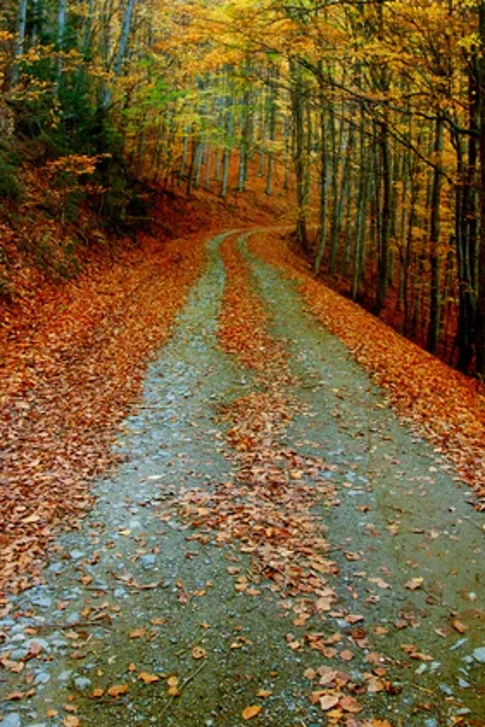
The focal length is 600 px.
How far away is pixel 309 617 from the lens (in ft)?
14.2

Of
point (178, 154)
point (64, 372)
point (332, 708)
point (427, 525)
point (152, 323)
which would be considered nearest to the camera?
point (332, 708)

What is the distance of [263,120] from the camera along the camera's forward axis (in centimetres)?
4534

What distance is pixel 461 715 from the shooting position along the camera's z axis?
353cm

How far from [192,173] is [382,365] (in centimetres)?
3078

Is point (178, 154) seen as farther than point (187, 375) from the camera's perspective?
Yes

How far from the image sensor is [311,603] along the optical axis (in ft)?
14.7

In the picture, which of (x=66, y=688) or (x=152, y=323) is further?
(x=152, y=323)

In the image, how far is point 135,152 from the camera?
26578 mm

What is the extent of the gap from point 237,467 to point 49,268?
368 inches

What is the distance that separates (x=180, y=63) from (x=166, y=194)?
6.75m

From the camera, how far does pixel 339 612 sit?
4399mm

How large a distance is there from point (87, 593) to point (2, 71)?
15.1 meters

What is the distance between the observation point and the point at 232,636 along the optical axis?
4.14 metres

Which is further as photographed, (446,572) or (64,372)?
(64,372)

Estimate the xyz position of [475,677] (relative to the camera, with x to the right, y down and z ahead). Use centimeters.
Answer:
(144, 194, 381)

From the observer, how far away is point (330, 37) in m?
14.6

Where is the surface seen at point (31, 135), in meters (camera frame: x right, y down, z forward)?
(-6.40, -6.93, 17.73)

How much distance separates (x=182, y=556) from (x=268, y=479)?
1.58m

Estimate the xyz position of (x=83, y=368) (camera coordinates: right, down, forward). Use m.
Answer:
(-2.57, 0.07, 9.63)

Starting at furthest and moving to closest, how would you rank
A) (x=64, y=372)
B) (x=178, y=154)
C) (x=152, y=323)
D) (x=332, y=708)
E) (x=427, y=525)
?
(x=178, y=154) → (x=152, y=323) → (x=64, y=372) → (x=427, y=525) → (x=332, y=708)

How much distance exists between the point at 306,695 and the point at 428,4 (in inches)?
563

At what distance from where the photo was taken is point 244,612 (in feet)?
14.4
